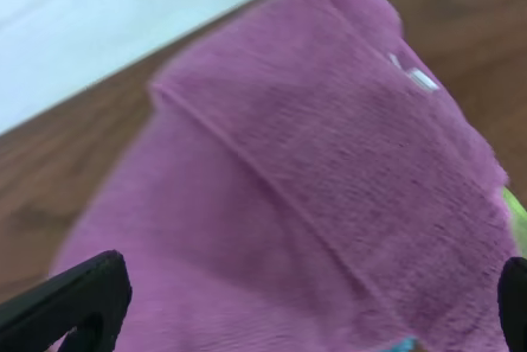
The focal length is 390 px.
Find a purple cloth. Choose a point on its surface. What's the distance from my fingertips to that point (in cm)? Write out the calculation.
Where the fingertips would meet: pixel (309, 285), depth ≈ 9.5 cm
Purple cloth: pixel (299, 211), depth ≈ 15.1 cm
Ahead = object depth − fingertip depth = 15.1 − 9.5 = 5.6 cm
Right of the fingertips ≈ -0.4 cm
Down from the fingertips ≈ -0.8 cm
Distance = √(ahead² + right² + down²) = √(5.6² + (-0.4)² + (-0.8)²) = 5.7 cm
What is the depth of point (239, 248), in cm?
16.4
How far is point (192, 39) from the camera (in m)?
0.296
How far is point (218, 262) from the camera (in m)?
0.166
